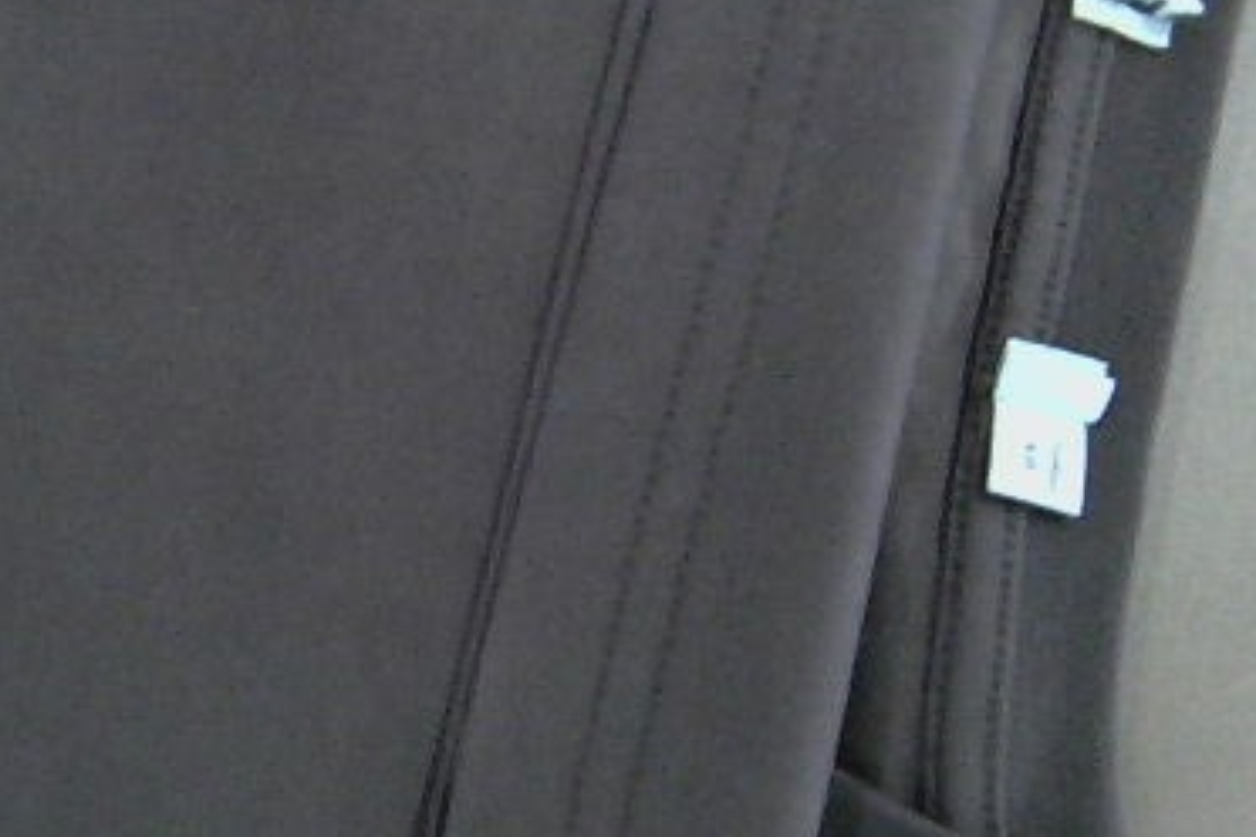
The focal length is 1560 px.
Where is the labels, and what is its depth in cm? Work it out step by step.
Location: (1051, 430)
Edges: (1022, 503), (1064, 350)
Size in pixels = sqrt((1064 - 1022)**2 + (503 - 350)**2) = 159 px
Actual size ~ 1.9 cm
Distance = focal length * actual size / size in pixels = 1560 * 1.9 / 159 = 18.6 cm
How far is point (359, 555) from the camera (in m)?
0.18
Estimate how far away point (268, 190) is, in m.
0.18
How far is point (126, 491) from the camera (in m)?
0.18
